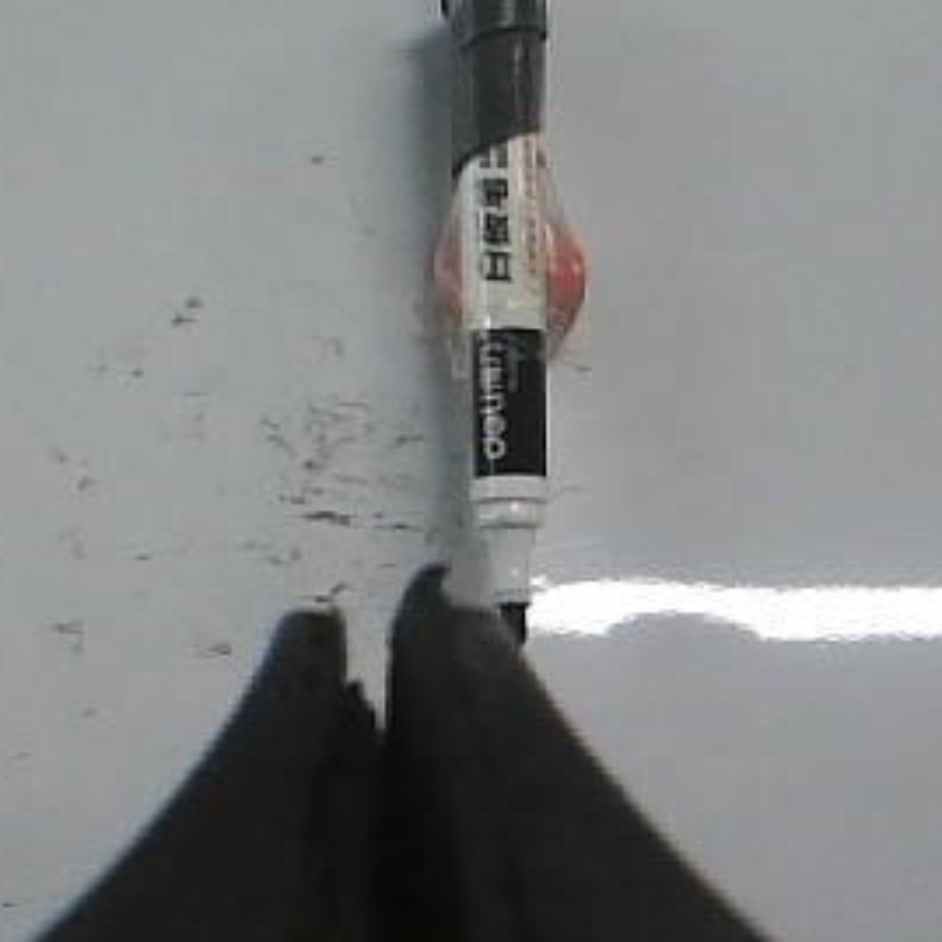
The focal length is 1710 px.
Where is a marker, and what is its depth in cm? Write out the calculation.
Position in the image: (509, 264)
Edges: (439, 296), (581, 276)
Size in pixels = √((581 − 439)² + (296 − 276)²) = 143 px
Actual size ≈ 2.8 cm
Depth = focal length × actual size ÷ size in pixels = 1710 × 2.8 ÷ 143 = 33.5 cm
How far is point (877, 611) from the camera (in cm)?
33.5
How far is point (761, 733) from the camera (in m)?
0.330
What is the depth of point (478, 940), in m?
0.083
